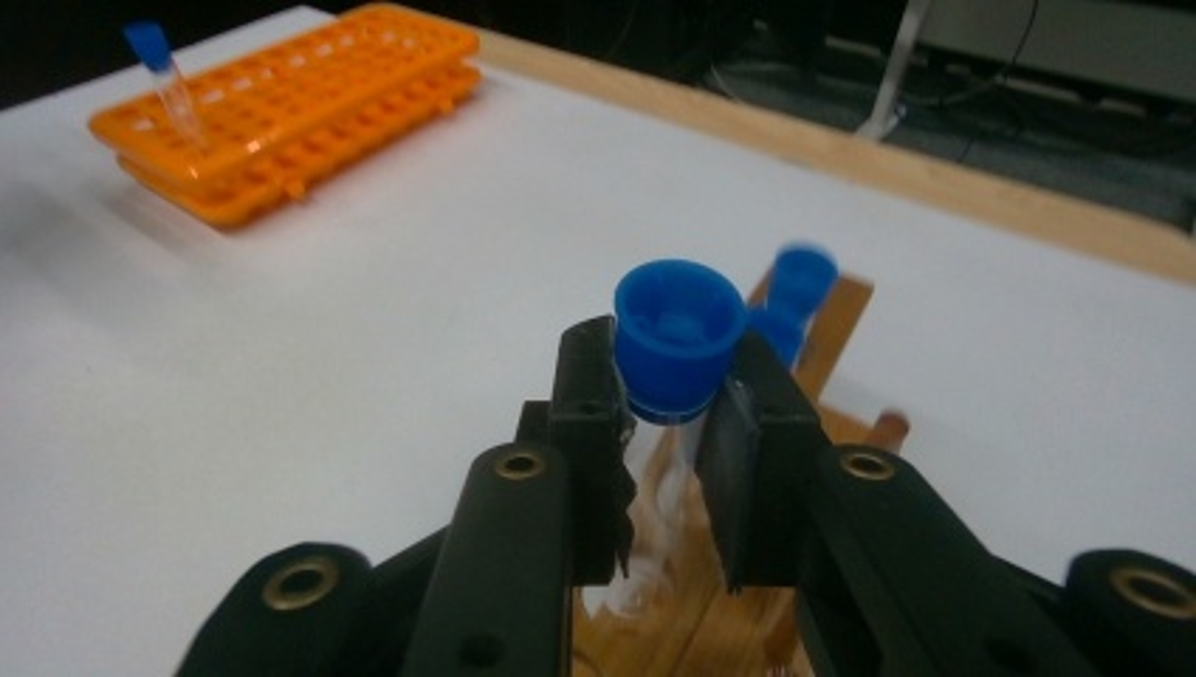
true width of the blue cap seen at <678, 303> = 0.016 m
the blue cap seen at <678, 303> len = 0.023 m
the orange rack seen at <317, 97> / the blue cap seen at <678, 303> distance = 0.404 m
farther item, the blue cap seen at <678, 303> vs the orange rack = The orange rack
